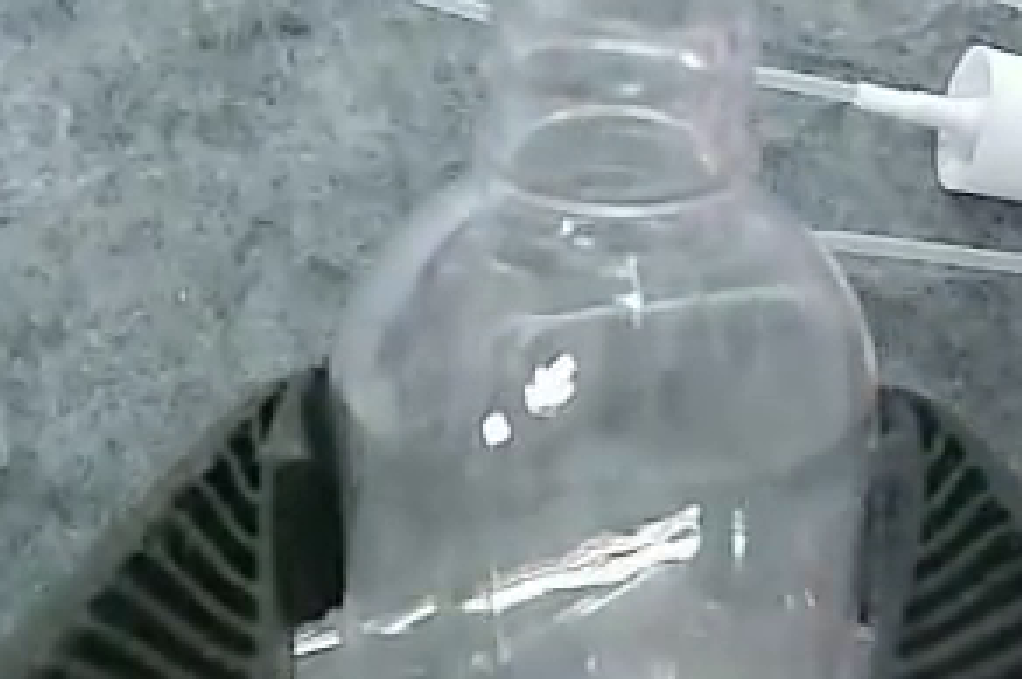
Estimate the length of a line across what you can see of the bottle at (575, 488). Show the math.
True size ≈ 4.3 cm
Edge pixels: (351, 488), (862, 488)
Size in pixels = 862 − 351 = 511 px
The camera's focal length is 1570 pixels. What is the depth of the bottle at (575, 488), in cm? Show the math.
Depth = focal length × true size ÷ size in pixels = 1570 × 4.3 ÷ 511 = 13.2 cm
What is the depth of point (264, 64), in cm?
23.2
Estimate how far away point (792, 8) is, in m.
0.251
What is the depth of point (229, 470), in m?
0.123
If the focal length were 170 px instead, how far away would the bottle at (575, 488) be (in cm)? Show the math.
Depth = focal length × true size ÷ size in pixels = 170 × 4.3 ÷ 511 = 1.4 cm
